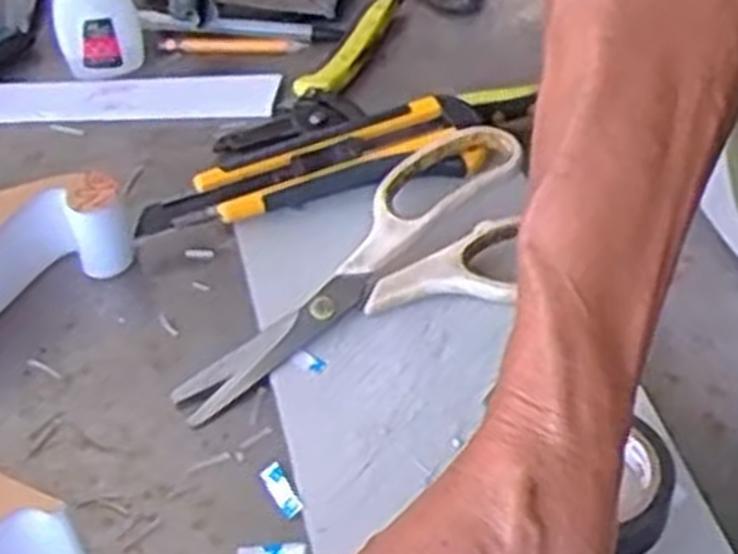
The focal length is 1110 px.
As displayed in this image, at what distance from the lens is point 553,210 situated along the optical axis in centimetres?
31.8

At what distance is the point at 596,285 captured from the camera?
0.314 metres

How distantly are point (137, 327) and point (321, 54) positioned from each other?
0.676 ft

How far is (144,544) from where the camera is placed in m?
0.406

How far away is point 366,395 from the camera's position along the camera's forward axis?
0.443 m

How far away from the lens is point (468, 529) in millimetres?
294

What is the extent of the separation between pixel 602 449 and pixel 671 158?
0.087 meters

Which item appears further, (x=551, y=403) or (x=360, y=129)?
(x=360, y=129)

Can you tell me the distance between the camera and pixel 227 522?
410mm

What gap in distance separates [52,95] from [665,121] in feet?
1.254

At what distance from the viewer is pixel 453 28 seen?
627 millimetres

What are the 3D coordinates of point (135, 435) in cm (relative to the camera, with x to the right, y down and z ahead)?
(-9.4, 6.4, 44.1)

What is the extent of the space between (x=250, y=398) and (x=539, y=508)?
0.182m

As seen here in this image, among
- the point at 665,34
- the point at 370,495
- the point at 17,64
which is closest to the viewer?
the point at 665,34

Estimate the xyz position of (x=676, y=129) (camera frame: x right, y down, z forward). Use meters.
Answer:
(0.088, -0.042, 0.326)

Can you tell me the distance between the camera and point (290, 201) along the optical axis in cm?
51.4

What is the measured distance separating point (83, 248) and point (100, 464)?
11.4cm

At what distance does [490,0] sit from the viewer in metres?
0.637

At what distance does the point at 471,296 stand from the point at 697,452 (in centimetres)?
11.0

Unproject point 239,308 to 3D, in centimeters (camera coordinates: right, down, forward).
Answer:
(-5.7, 1.4, 48.6)

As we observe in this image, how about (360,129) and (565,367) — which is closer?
(565,367)

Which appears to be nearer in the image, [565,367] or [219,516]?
[565,367]

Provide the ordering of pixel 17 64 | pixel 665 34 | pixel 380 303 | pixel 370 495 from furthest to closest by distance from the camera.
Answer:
pixel 17 64 → pixel 380 303 → pixel 370 495 → pixel 665 34
